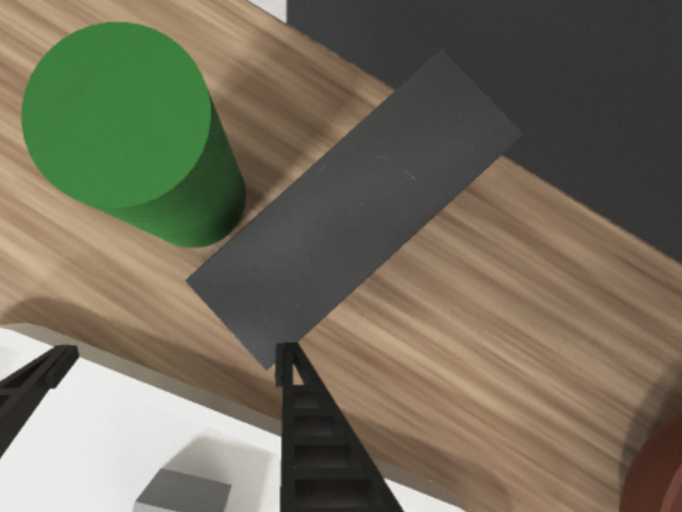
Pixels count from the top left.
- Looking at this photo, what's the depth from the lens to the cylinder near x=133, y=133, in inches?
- I'd say 4.1 inches.
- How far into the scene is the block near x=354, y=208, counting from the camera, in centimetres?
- 15.5 centimetres, roughly.
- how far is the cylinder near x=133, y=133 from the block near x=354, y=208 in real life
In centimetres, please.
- Somewhere around 7.6 centimetres.
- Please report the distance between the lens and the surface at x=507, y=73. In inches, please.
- Roughly 23.4 inches.
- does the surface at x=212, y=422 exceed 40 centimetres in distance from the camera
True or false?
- false
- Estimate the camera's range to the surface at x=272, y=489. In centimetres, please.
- The camera is 17.7 centimetres from the surface at x=272, y=489.
